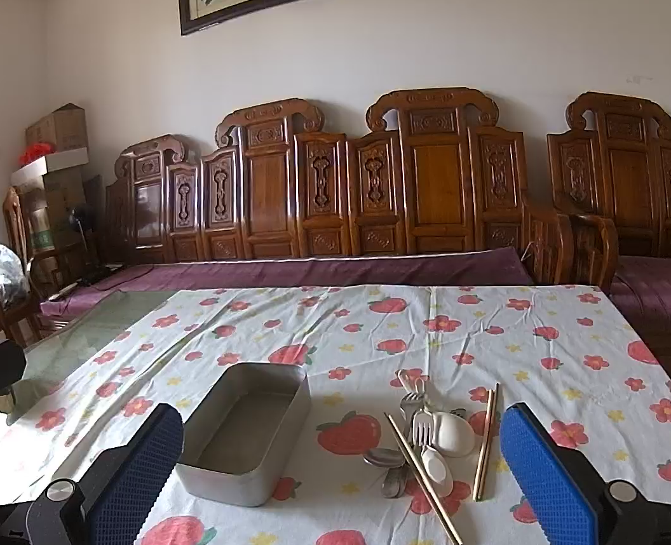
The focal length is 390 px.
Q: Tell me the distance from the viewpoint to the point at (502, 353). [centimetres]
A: 57.4 cm
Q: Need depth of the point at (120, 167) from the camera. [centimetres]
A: 187.4 cm
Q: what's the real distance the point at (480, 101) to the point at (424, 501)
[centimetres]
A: 140.5 cm
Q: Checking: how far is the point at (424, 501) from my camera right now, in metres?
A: 0.339 m
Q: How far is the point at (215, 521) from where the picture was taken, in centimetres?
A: 33.4 cm
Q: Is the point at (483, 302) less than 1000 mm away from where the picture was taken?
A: yes
